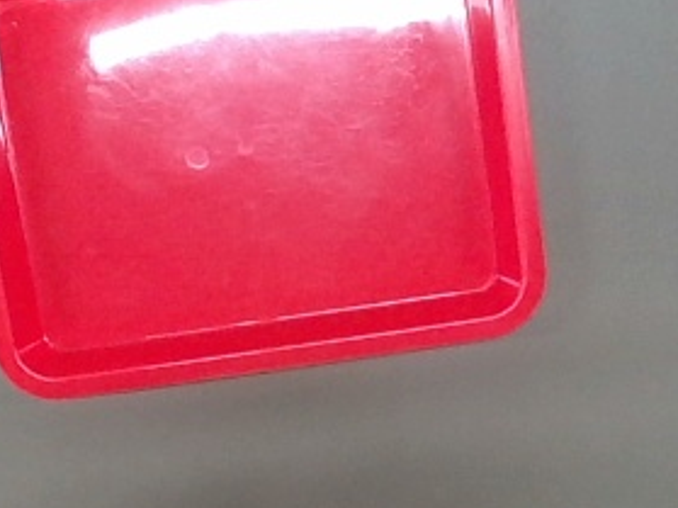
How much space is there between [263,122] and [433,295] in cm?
15.1

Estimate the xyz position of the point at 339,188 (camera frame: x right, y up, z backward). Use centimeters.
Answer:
(0.0, 4.0, -58.6)

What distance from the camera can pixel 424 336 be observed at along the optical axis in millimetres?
569

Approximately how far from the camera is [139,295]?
0.590m

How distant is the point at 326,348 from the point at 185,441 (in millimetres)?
116

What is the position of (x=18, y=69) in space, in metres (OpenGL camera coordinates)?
(-0.196, 0.113, -0.572)

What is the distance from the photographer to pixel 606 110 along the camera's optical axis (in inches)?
23.07

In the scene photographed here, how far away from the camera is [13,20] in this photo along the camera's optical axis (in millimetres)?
568

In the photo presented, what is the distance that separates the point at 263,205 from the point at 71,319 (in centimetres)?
14.2

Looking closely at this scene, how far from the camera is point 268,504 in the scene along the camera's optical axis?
0.610m

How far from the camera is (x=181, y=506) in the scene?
0.608m

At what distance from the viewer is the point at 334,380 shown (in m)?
0.600

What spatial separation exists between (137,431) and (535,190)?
29.2 cm

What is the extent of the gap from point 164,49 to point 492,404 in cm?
30.3

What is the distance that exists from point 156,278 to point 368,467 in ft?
0.599

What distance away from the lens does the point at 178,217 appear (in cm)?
58.6

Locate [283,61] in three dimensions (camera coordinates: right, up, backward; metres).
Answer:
(-0.034, 0.117, -0.577)

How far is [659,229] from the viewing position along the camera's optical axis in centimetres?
59.6
